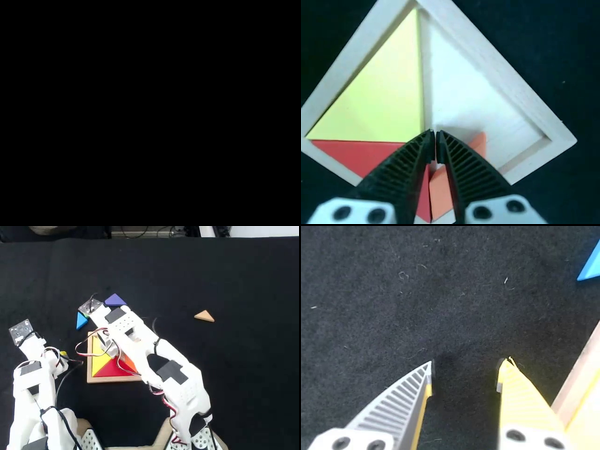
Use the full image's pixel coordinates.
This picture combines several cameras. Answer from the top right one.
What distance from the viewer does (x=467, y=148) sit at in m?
0.111

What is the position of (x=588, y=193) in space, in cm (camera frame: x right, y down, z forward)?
(10.6, 6.4, 16.0)

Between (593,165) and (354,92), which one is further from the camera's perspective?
(593,165)

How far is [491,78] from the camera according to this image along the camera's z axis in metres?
0.123

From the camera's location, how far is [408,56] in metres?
0.114

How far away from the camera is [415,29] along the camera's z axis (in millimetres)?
109

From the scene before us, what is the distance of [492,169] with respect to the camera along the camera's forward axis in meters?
0.096

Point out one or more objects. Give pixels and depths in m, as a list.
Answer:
- tray [501,83]: 0.123 m

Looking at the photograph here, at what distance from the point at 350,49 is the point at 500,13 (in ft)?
0.268

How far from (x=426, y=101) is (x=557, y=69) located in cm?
7.8

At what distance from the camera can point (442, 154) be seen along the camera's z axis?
11.8cm

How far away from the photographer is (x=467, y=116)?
13.6cm

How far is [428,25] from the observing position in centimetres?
11.3

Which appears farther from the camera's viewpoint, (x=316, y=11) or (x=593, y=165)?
(x=593, y=165)

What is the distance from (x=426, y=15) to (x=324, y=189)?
14.9cm

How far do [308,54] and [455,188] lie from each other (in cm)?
10.9

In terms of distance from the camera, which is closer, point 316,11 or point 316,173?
point 316,11

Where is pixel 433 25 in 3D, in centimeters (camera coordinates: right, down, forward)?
(-0.8, -4.4, 11.2)
